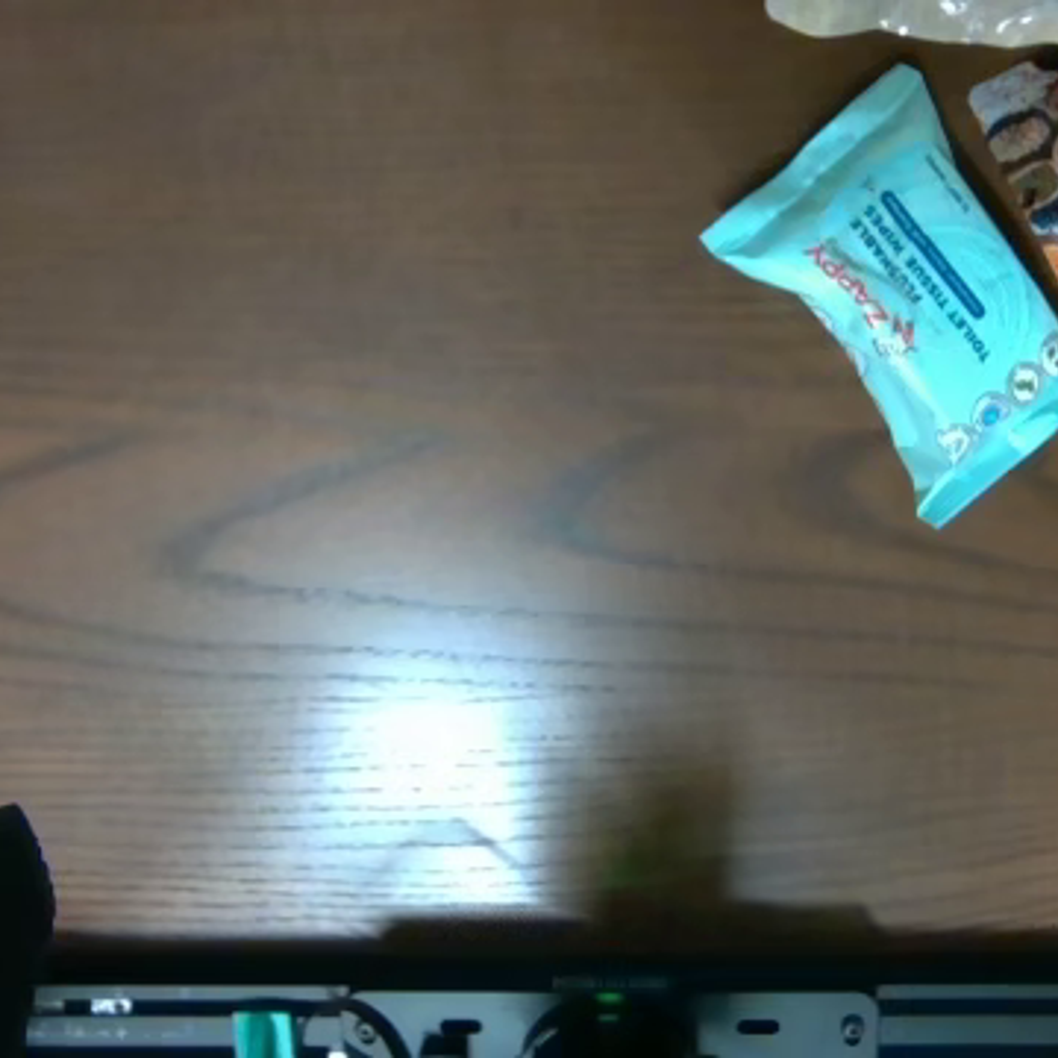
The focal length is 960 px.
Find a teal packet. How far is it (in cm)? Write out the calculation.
Location: (862, 233)
Edges: (805, 150), (1039, 445)
Apparent span = √((1039 - 805)² + (445 - 150)²) = 377 px
Actual span ≈ 12.3 cm
Depth = focal length · actual span / apparent span = 960 · 12.3 / 377 = 31.3 cm
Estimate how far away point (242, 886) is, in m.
0.37
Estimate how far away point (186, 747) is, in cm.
36.3
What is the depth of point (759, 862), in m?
0.37
